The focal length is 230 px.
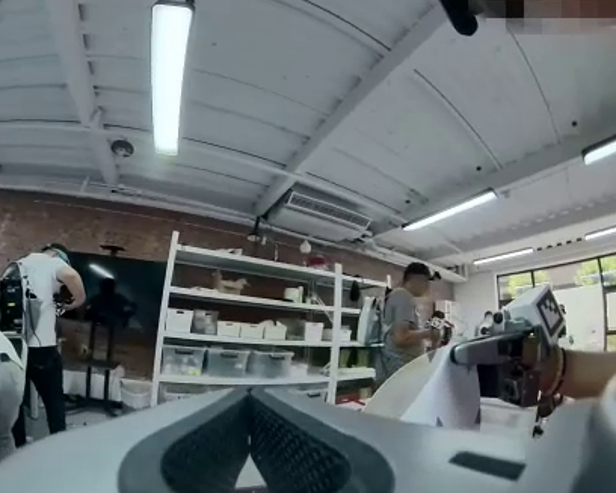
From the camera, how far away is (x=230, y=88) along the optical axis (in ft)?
4.988

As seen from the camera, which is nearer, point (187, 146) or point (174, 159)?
point (187, 146)

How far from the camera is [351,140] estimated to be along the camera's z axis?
7.052ft

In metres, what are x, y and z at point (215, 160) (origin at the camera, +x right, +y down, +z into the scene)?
(-0.956, -0.965, 2.289)

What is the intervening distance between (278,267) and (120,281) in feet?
5.435

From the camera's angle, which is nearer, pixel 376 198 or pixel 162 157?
pixel 162 157

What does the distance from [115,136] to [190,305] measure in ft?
6.636

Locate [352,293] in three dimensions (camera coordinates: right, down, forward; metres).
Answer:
(0.577, 0.583, 2.932)

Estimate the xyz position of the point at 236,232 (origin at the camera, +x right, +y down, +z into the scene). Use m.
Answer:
(-0.944, -0.198, 2.959)

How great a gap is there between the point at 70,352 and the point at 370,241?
432.9 centimetres

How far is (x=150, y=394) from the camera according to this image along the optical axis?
4.632 ft

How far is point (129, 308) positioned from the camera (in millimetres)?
1636

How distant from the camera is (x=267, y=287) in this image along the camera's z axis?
291.9cm

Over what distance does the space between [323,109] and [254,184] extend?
4.280ft

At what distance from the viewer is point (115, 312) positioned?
1.550 meters

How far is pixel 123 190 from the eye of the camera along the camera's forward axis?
2.176 meters

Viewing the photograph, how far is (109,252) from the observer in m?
1.860

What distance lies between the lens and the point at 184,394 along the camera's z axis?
1.514 metres

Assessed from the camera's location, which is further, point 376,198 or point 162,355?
point 376,198

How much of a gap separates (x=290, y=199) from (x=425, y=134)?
4.928 feet

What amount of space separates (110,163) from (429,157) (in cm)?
340.2
